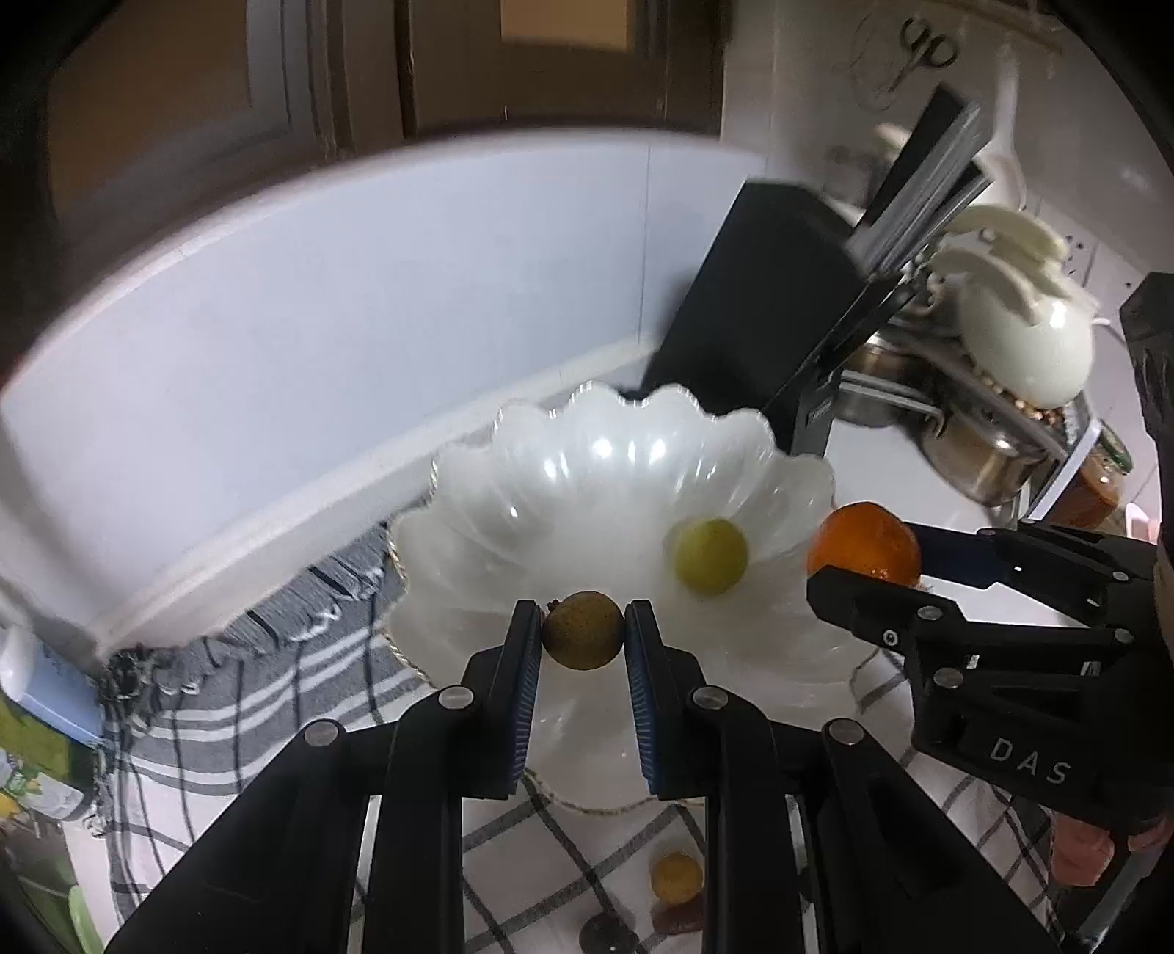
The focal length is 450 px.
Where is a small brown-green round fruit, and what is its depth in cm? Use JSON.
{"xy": [582, 641], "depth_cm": 11.2}
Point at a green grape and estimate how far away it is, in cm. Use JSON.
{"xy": [709, 555], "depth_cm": 26.1}
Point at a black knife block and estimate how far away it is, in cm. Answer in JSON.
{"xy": [763, 323], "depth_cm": 27.6}
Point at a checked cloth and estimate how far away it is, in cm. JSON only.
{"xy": [293, 660], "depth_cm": 24.9}
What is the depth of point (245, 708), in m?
0.221
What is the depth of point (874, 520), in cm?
12.9
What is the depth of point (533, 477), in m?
0.315
